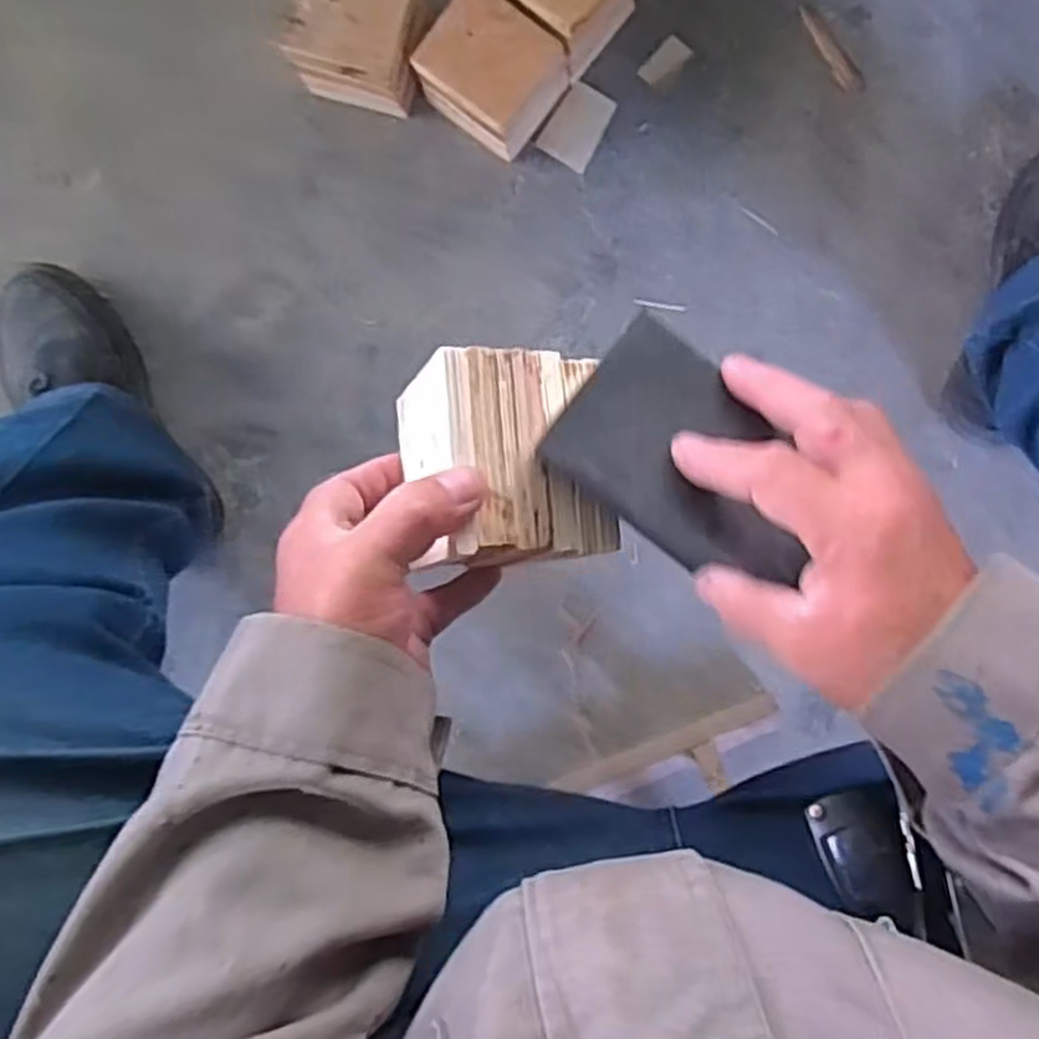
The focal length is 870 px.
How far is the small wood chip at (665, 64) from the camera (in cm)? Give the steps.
Endpoints: (685, 43), (647, 85)
Real size: about 5.1 cm
Size in pixels = sqrt((685 - 647)^2 + (85 - 43)^2) = 57 px
Distance from the camera = focal length * real size / size in pixels = 870 * 5.1 / 57 = 77.8 cm
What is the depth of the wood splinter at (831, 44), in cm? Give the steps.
Endpoints: (800, 5), (857, 90)
Real size: about 9.3 cm
Size in pixels = sqrt((857 - 800)^2 + (90 - 5)^2) = 102 px
Distance from the camera = focal length * real size / size in pixels = 870 * 9.3 / 102 = 79.3 cm
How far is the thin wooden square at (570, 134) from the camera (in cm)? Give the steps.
Endpoints: (599, 92), (556, 161)
Real size: about 7.3 cm
Size in pixels = sqrt((599 - 556)^2 + (161 - 92)^2) = 81 px
Distance from the camera = focal length * real size / size in pixels = 870 * 7.3 / 81 = 78.4 cm
